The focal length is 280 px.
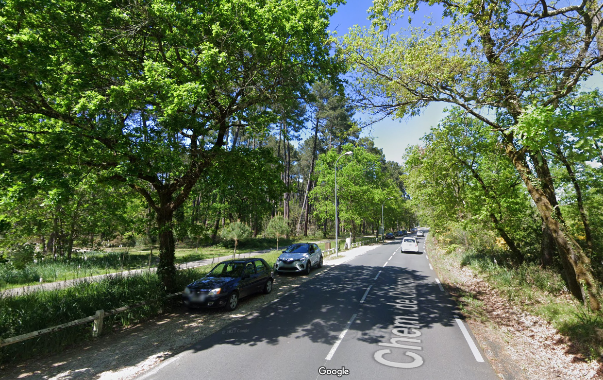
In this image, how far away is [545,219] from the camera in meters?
7.01

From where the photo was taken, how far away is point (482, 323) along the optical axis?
7.12 meters

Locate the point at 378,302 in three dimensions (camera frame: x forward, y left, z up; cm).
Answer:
(895, -251, -364)

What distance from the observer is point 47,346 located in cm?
548

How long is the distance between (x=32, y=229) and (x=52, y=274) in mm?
6604

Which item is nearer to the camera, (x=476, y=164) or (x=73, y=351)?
(x=73, y=351)

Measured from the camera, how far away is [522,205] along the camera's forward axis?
11625 mm

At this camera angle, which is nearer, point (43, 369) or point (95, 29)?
point (43, 369)

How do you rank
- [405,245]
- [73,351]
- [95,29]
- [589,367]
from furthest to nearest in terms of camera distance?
[405,245] > [95,29] > [73,351] > [589,367]

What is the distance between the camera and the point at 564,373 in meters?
4.64

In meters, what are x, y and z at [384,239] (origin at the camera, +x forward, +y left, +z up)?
(53.75, -16.20, -9.68)

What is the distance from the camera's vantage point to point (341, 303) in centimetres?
882

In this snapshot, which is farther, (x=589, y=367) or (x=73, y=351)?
(x=73, y=351)

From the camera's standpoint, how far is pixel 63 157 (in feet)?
19.2

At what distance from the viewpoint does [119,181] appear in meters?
7.68

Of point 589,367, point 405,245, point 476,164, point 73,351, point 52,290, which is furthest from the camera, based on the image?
point 405,245

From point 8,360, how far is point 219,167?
20.5 ft

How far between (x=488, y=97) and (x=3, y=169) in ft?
37.0

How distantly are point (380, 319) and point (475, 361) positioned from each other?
255cm

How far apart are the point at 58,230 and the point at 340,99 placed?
14568mm

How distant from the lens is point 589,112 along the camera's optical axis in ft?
14.4

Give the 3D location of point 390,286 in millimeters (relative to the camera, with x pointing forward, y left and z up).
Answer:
(11305, -3646, -3964)

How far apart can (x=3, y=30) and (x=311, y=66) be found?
26.1ft
